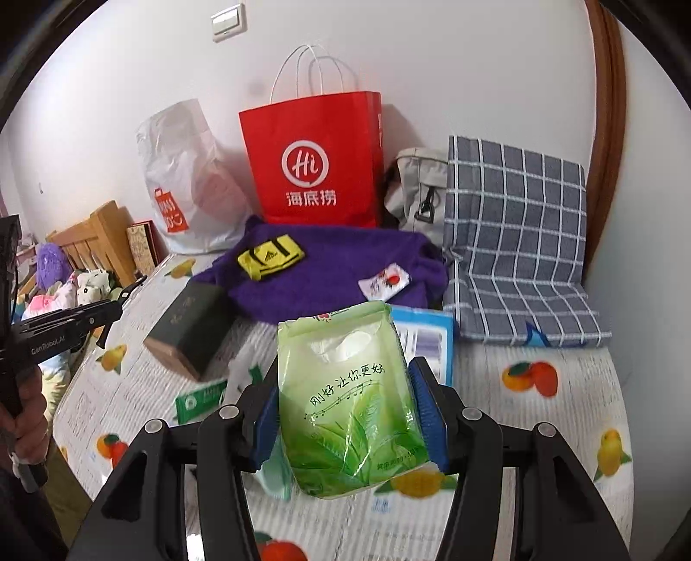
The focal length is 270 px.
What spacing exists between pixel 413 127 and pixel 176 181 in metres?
0.454

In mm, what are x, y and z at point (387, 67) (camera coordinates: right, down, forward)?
(67, -420, 360)

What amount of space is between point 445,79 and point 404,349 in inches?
18.87

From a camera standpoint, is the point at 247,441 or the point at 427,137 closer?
the point at 247,441

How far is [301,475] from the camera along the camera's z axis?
3.17 inches

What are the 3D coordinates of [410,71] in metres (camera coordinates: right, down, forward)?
(0.110, -0.412, 0.356)

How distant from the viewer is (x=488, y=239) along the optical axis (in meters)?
0.352

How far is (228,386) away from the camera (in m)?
0.269

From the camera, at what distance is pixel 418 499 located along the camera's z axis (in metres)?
0.181

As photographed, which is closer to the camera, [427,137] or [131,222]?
[427,137]

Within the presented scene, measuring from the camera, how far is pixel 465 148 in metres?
0.310

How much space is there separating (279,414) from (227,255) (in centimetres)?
40.9

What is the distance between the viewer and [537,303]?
1.047ft

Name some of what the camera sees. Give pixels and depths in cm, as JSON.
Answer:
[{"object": "fruit-print counter", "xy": [562, 414], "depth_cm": 21.2}]

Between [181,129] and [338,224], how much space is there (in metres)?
0.344

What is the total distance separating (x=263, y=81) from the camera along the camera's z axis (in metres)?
0.403

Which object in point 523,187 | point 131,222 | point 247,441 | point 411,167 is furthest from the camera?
point 131,222

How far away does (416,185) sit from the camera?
41.3 centimetres
